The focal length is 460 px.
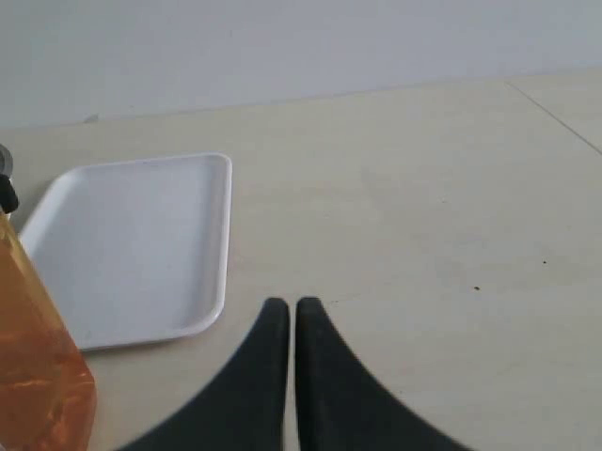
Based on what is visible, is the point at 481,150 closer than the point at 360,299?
No

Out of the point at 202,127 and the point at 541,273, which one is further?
the point at 202,127

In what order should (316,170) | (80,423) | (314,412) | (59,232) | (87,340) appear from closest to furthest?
1. (314,412)
2. (80,423)
3. (87,340)
4. (59,232)
5. (316,170)

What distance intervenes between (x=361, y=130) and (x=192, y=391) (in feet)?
1.275

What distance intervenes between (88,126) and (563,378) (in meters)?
0.628

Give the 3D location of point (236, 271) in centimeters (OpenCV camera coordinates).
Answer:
(-5.3, 5.4, 38.6)

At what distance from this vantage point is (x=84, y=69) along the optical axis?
62.0 cm

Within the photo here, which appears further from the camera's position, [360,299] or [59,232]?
[59,232]

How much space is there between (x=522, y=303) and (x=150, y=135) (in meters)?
0.484

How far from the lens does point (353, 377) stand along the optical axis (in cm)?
8.0

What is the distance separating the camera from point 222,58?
0.626 meters

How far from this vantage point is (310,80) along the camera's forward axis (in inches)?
25.81

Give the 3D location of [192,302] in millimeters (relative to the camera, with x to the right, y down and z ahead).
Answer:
(-83, 74, 360)

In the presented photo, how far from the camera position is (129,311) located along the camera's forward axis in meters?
0.357

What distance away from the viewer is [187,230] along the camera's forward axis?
437 millimetres

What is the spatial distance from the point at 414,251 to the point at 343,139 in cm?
21.8

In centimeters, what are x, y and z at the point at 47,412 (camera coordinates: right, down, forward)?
(-15.5, 12.7, 28.7)

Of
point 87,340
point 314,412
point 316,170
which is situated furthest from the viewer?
point 316,170

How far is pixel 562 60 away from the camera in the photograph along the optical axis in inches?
26.47

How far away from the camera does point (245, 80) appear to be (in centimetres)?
64.7

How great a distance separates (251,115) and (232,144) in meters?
0.087

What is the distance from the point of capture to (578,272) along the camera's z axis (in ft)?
1.172

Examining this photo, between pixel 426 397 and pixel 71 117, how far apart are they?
599mm
